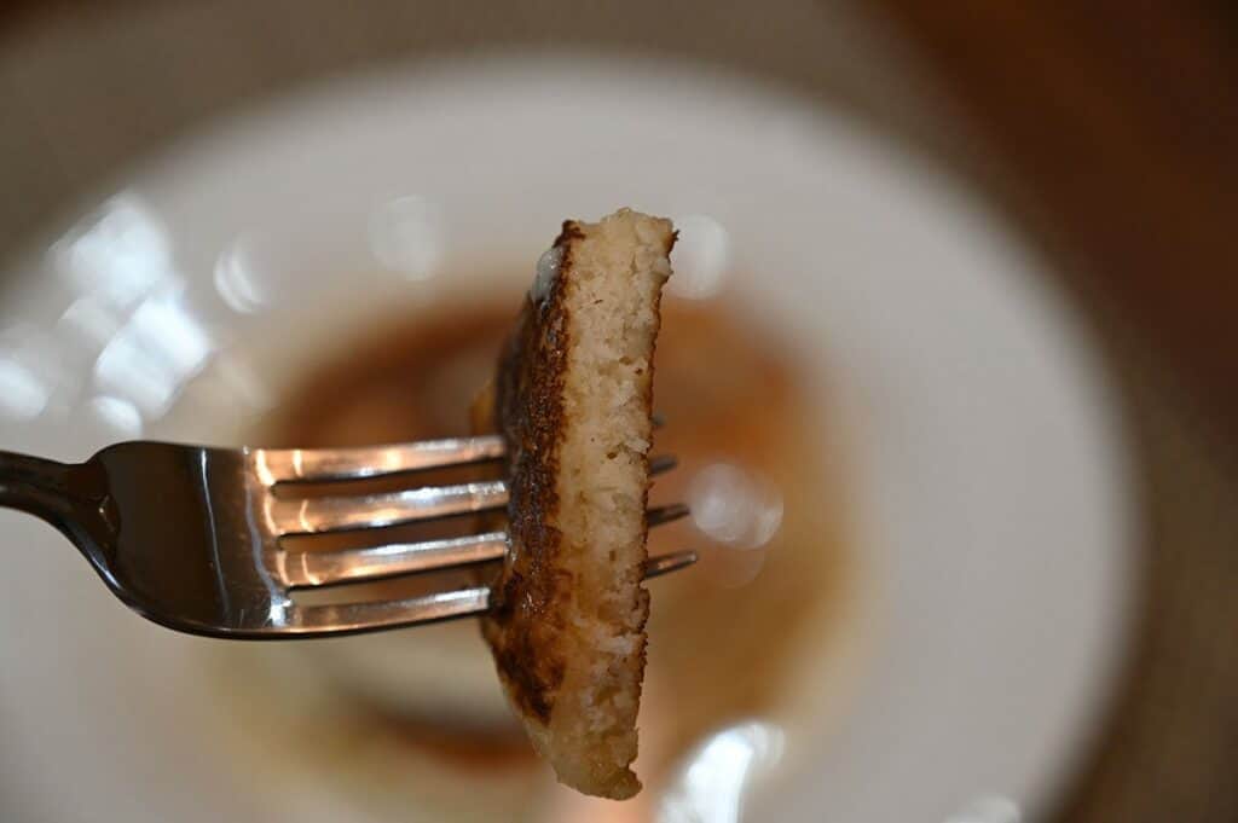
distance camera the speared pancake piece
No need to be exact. 154 mm
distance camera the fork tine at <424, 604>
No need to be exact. 170 mm
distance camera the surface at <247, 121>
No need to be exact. 235 mm
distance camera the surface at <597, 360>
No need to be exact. 156 mm
